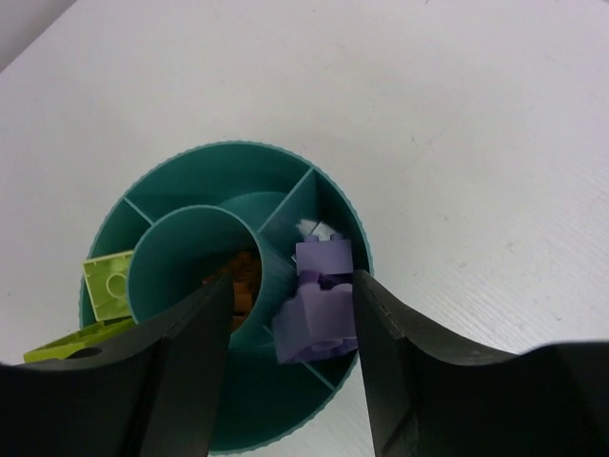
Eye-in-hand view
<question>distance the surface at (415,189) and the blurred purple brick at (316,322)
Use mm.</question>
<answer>153mm</answer>
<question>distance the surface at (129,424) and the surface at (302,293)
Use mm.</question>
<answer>97mm</answer>
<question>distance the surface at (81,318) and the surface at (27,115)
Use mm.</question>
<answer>268mm</answer>
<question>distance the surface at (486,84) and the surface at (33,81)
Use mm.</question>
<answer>405mm</answer>
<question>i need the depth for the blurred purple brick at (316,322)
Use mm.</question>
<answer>150mm</answer>
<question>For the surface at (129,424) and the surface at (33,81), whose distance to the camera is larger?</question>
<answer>The surface at (33,81)</answer>
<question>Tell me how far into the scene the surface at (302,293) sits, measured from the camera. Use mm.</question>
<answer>155mm</answer>
